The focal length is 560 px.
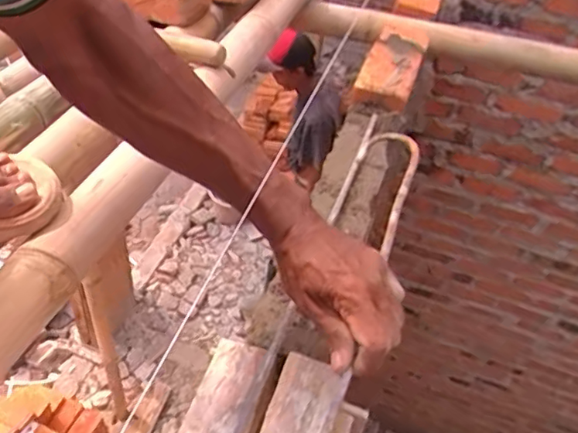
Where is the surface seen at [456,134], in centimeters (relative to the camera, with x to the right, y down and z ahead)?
(43.8, -21.6, 148.3)

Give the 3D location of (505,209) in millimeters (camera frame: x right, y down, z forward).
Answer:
(609, -21, 1603)

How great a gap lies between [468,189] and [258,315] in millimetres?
1189

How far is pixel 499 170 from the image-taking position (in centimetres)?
157.0

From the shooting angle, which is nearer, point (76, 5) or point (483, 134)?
point (76, 5)

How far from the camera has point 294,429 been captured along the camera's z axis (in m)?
0.472

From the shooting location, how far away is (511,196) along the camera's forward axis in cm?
157.8

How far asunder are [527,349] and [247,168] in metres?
1.754

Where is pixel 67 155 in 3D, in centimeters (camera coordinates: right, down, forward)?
(-25.2, -7.0, 62.2)

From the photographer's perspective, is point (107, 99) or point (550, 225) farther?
point (550, 225)

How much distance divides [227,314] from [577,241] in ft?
5.894

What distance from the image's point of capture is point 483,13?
4.218 ft

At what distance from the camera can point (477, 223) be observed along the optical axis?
5.407ft

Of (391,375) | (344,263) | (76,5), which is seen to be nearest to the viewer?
(76,5)

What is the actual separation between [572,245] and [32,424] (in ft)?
6.114

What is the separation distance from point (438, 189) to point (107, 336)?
138.3 cm

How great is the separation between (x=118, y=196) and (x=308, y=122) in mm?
1858

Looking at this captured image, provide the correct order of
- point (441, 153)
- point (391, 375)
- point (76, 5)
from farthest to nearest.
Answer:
point (391, 375)
point (441, 153)
point (76, 5)

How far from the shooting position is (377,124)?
2.766 feet

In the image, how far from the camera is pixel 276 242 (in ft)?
1.542

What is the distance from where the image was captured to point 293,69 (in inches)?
98.74

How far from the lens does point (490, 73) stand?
134.7 centimetres

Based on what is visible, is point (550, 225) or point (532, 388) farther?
point (532, 388)
